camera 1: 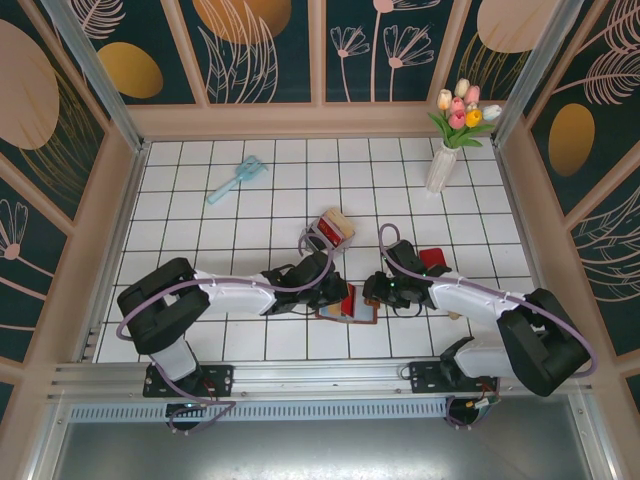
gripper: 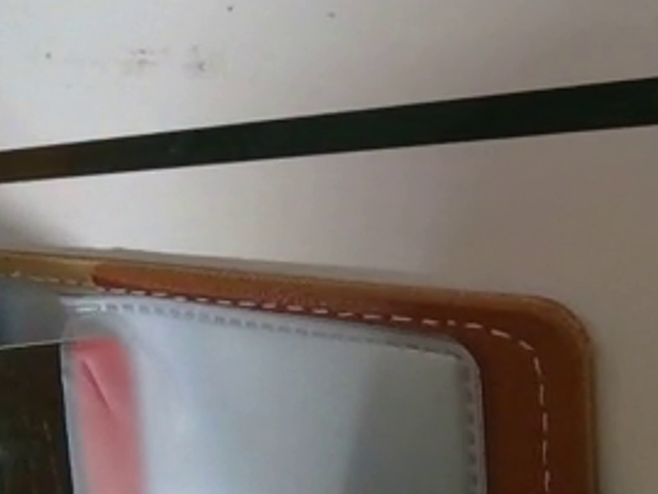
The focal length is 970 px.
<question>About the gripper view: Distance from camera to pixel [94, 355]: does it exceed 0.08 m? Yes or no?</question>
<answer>yes</answer>
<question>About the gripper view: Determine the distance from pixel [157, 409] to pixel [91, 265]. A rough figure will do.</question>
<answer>0.02 m</answer>
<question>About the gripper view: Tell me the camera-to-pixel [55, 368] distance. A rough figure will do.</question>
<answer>0.12 m</answer>
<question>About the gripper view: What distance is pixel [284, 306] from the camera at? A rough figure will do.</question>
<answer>0.10 m</answer>
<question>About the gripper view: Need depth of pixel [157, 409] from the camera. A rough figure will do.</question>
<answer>0.11 m</answer>
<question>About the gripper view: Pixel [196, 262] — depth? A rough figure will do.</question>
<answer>0.11 m</answer>
